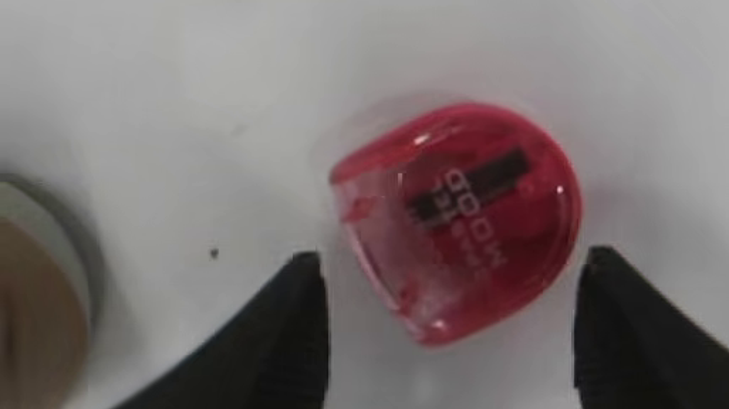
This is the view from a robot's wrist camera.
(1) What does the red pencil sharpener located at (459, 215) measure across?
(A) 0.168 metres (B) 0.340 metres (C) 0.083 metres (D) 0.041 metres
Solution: (D)
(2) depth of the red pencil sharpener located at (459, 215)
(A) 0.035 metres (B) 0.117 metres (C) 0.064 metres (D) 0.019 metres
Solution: (B)
